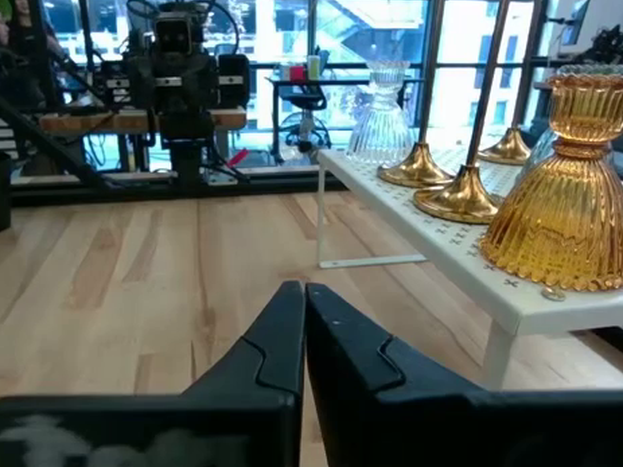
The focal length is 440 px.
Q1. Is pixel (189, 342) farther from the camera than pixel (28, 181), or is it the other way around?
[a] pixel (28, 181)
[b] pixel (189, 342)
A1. [a]

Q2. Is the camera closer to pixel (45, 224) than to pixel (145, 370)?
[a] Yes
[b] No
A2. [b]

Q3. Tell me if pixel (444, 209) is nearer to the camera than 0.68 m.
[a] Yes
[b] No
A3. [a]

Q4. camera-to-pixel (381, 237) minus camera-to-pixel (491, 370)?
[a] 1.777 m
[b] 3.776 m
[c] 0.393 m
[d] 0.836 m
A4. [c]

